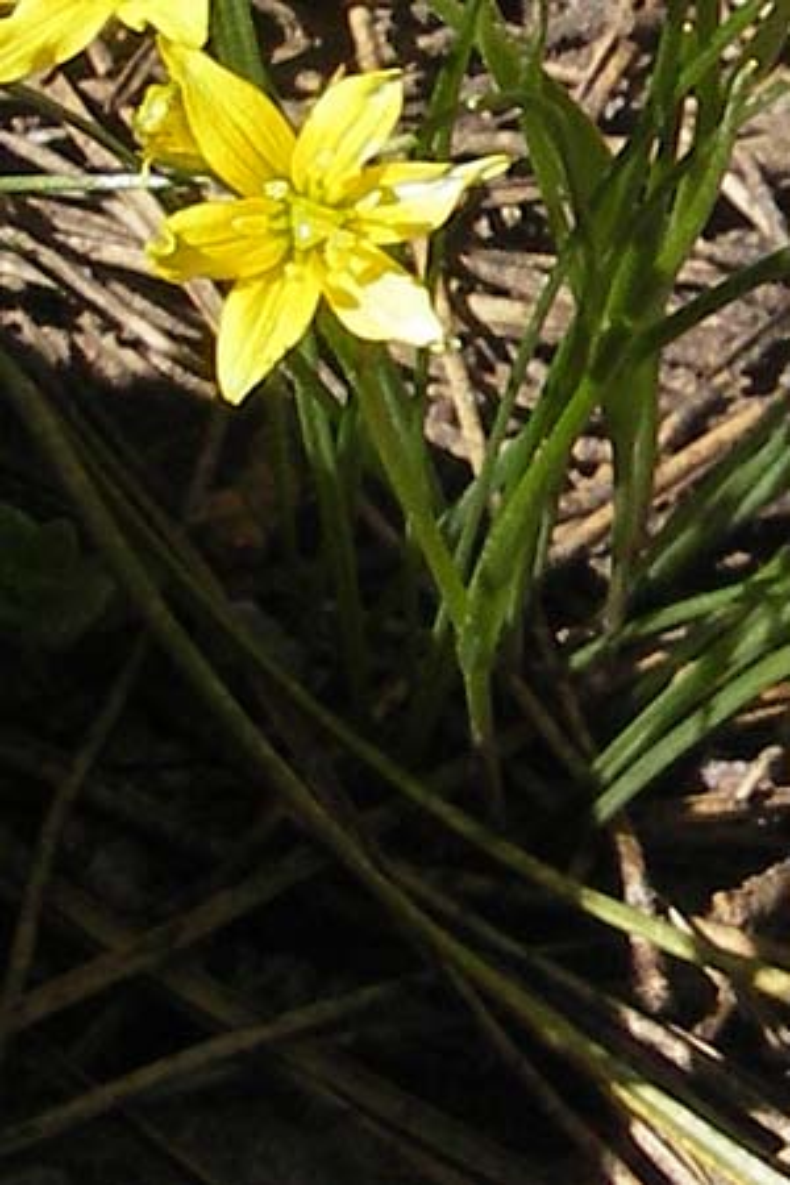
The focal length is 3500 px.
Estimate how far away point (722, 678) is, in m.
0.282
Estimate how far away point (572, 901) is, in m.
0.289
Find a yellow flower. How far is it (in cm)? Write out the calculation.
Pixel: (304, 214)
Endpoints: (204, 53), (359, 335)
Span in the image = √((359 - 204)² + (335 - 53)²) = 322 px
Physical span ≈ 2.1 cm
Distance from the camera = focal length × physical span / span in the image = 3500 × 2.1 / 322 = 22.8 cm
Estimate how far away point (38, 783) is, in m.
0.300
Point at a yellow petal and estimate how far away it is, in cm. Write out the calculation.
Pixel: (414, 196)
Endpoints: (356, 217), (509, 161)
Span in the image = √((509 - 356)² + (217 - 161)²) = 163 px
Physical span ≈ 1.1 cm
Distance from the camera = focal length × physical span / span in the image = 3500 × 1.1 / 163 = 23.6 cm
